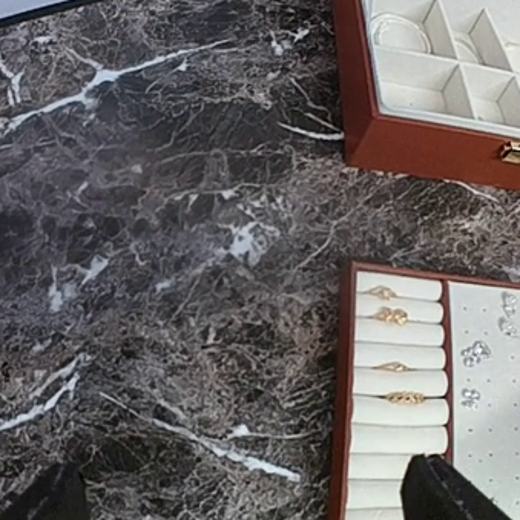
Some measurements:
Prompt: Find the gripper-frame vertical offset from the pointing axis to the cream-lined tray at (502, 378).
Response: Down by 111mm.

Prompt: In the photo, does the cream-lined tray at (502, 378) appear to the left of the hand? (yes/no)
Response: No.

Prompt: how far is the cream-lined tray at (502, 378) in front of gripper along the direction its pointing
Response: Roughly 145mm.

